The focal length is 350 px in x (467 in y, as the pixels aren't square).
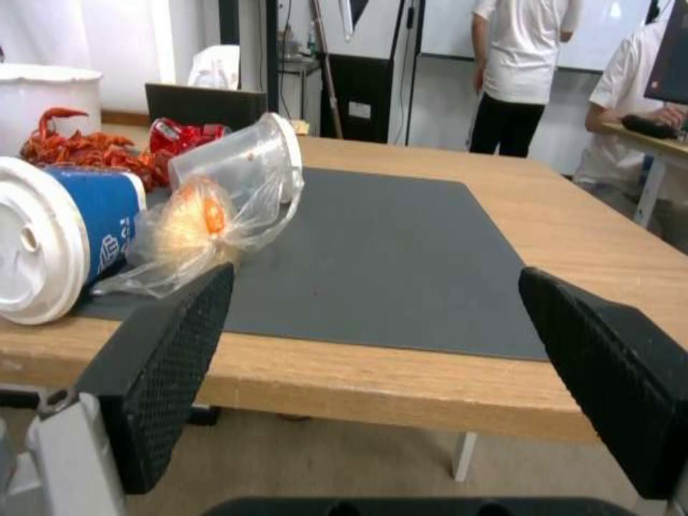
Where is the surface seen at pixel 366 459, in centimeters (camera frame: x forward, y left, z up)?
(107.3, -7.3, -45.9)

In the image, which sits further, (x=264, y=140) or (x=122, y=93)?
(x=122, y=93)

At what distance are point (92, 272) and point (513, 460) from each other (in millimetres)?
1204

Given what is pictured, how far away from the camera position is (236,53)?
0.716 m

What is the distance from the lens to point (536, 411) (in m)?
0.223

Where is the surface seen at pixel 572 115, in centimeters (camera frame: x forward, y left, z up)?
(271.5, -182.0, 86.3)

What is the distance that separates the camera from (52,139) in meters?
0.476

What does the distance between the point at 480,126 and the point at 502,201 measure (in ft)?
5.263

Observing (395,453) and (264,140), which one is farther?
(395,453)

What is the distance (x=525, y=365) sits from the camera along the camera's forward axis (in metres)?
0.255

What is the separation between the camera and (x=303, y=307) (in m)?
0.297

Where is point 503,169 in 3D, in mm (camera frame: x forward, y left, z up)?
(726, -337, 144)

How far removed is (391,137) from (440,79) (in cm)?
47.6

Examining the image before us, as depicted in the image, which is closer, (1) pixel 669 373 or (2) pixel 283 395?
(1) pixel 669 373

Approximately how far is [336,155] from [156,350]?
656mm

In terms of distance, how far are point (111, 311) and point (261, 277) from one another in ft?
0.387

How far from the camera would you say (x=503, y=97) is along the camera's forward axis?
6.037 ft

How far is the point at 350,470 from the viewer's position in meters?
1.039

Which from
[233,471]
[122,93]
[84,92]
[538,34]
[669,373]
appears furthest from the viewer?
[538,34]

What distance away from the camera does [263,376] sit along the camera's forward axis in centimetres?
23.2

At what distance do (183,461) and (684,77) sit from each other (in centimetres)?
170.1

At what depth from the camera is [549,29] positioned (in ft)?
5.571

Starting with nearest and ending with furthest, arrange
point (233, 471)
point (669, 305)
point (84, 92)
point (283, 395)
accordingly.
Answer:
1. point (283, 395)
2. point (669, 305)
3. point (84, 92)
4. point (233, 471)
